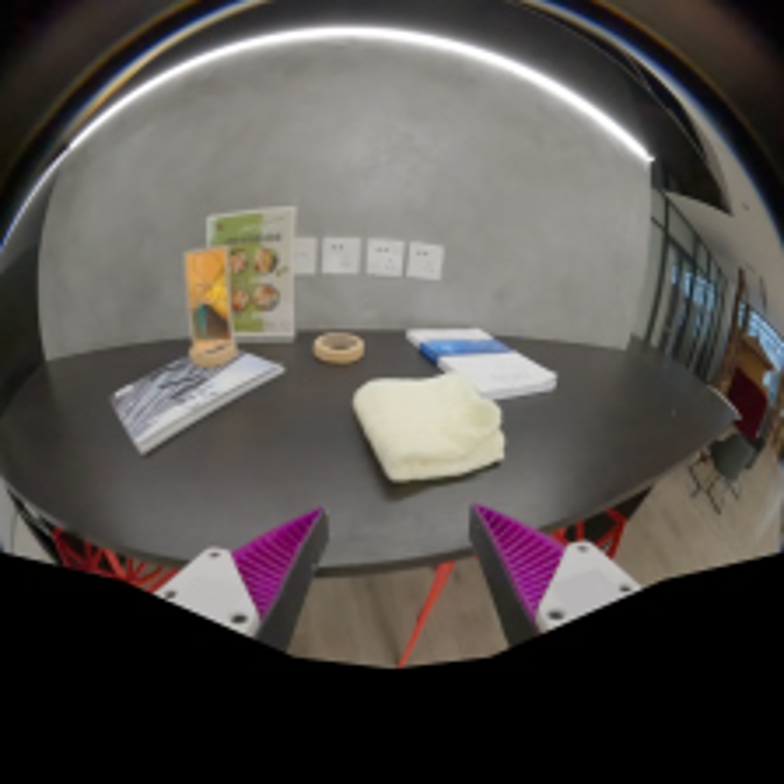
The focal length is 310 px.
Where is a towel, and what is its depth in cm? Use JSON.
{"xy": [432, 428], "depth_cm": 37.5}
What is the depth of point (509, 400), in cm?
52.6
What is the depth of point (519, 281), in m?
0.777
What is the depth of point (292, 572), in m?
0.093
